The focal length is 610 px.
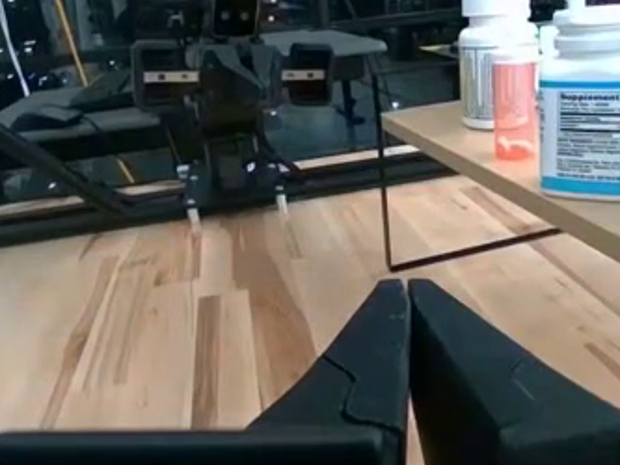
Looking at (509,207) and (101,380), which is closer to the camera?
(101,380)

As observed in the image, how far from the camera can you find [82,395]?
1.421ft

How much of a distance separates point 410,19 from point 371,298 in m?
3.80

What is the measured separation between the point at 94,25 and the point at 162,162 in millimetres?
2733

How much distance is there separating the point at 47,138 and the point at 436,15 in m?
3.08

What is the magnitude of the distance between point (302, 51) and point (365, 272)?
0.22 m

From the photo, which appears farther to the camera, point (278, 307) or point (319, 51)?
point (319, 51)

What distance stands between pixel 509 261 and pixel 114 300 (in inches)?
14.05

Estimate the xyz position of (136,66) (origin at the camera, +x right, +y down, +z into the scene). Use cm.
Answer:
(-14.9, -14.5, 52.9)

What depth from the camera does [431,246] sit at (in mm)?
585

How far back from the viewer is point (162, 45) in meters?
0.53

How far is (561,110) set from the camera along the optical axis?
25.4 centimetres

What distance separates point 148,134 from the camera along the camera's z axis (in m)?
1.09

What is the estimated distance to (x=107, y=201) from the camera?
2.422 feet

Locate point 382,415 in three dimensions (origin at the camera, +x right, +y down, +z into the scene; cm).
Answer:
(0.7, 1.8, 6.1)

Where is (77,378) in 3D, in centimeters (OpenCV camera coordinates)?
(-16.6, 10.5, 45.4)

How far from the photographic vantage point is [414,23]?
3.62 metres

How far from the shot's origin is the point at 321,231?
2.146 feet

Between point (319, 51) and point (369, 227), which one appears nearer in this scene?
point (319, 51)

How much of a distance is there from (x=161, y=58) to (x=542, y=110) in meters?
0.37

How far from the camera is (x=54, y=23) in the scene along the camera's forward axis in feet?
11.22

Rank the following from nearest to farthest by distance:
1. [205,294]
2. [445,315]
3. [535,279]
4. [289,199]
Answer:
[445,315] < [535,279] < [205,294] < [289,199]

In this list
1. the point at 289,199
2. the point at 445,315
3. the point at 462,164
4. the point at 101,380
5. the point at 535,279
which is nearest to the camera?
the point at 445,315
